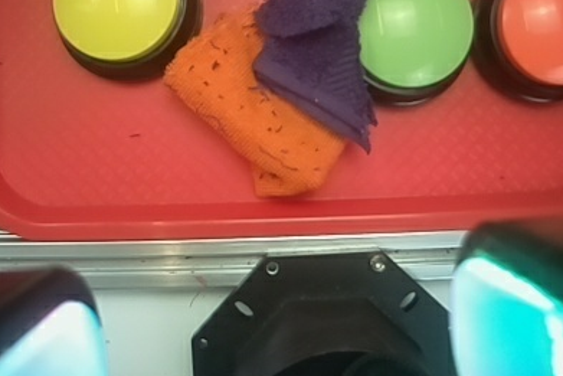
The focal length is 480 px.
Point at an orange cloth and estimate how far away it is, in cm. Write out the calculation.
Position in the image: (291, 150)
Opposite edges: (200, 37), (320, 184)
Size in the image = √((320 - 200)² + (184 - 37)²) = 190 px
Actual size ≈ 10.0 cm
Distance = focal length × actual size / size in the image = 480 × 10.0 / 190 = 25.3 cm
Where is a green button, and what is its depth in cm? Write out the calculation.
Position in the image: (416, 19)
Opposite edges: (360, 23), (473, 23)
Size in the image = 473 - 360 = 113 px
Actual size ≈ 6.2 cm
Distance = focal length × actual size / size in the image = 480 × 6.2 / 113 = 26.3 cm
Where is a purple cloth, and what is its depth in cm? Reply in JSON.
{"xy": [307, 64], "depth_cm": 25.3}
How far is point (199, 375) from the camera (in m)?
0.262
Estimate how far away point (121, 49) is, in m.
0.254
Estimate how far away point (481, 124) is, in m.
0.289
